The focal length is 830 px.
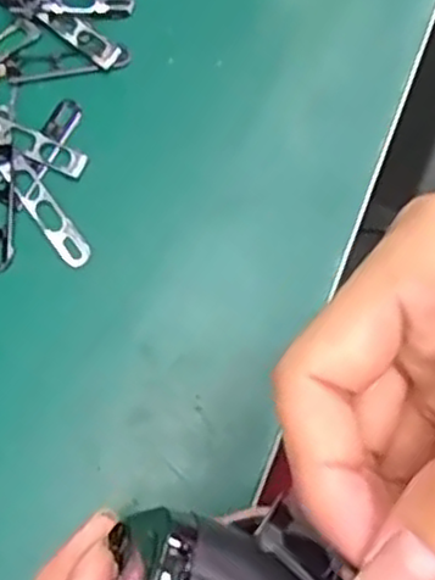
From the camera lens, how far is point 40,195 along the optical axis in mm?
287

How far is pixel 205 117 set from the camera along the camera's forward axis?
0.968ft

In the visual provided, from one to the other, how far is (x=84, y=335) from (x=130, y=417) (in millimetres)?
31

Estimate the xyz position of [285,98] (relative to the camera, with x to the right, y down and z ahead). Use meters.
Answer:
(0.024, -0.068, 0.299)

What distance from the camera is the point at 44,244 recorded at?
0.283m

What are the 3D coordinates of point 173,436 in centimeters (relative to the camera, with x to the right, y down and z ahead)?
(-1.4, 4.7, 26.7)

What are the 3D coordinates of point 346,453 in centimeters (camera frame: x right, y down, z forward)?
(2.6, 3.4, 16.9)

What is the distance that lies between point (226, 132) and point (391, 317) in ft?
0.474

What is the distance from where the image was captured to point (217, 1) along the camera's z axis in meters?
0.310

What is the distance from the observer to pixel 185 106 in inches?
11.67

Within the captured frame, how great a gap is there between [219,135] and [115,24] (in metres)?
0.057

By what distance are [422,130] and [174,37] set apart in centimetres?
102.1

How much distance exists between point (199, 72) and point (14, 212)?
8.2 centimetres

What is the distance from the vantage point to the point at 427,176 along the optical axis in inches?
49.53

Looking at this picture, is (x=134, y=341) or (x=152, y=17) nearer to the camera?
(x=134, y=341)

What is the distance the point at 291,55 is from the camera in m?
0.305

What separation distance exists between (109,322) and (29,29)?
111mm

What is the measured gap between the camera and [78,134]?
293 mm

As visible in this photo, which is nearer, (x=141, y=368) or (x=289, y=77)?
(x=141, y=368)

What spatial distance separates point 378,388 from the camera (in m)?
0.184
